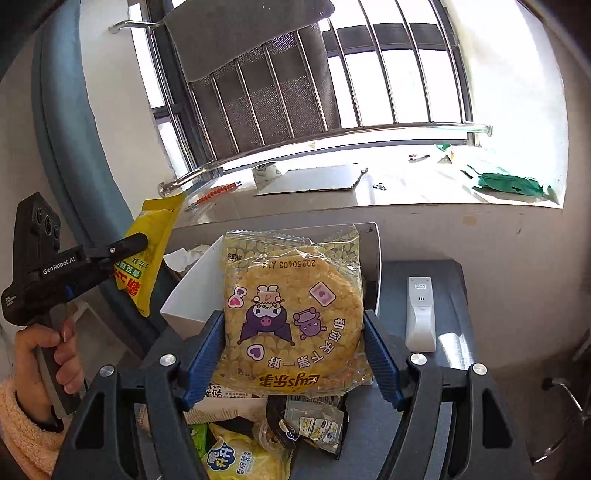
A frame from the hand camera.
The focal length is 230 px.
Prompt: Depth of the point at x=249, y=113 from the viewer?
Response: 754 mm

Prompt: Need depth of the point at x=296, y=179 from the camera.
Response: 623 mm

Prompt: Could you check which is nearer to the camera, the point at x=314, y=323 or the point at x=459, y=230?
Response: the point at x=314, y=323

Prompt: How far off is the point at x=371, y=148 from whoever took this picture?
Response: 776 mm

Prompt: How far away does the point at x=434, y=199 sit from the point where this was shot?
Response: 345 mm

